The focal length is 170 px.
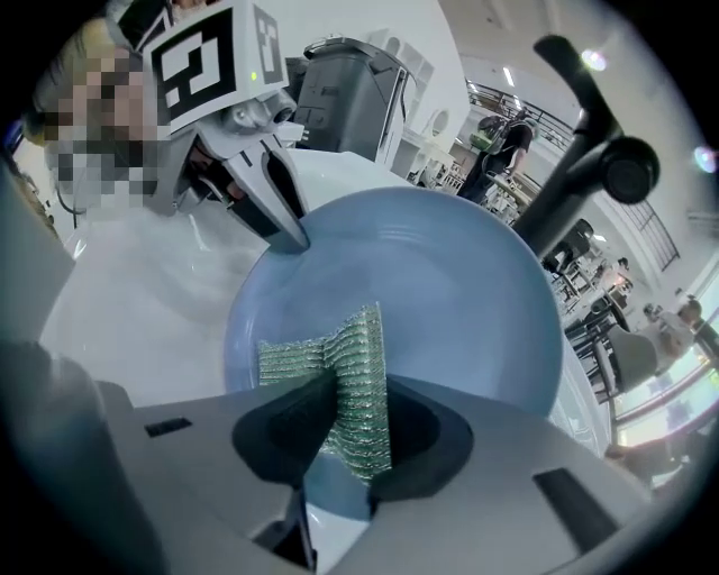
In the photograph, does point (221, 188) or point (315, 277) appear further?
point (315, 277)

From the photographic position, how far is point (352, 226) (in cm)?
14.7

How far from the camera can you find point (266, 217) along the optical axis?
0.112m

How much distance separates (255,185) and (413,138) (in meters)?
2.549

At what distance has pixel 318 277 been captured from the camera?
0.519ft

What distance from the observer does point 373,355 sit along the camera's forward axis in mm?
86

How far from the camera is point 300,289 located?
15.9cm

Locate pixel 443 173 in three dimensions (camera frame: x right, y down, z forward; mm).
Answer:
(1711, -2324, 2755)

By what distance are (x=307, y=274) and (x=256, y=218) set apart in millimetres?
68

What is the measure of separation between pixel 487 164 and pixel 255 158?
1.938 metres

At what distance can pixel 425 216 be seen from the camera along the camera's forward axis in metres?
0.122

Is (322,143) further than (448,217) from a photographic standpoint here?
Yes

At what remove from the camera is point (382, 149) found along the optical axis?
924mm

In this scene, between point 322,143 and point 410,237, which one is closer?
point 410,237

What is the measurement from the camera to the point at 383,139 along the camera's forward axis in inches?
34.17

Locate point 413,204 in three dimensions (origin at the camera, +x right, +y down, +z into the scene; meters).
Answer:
(0.046, -0.069, 0.124)

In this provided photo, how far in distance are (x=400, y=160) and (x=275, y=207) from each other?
2.745 meters
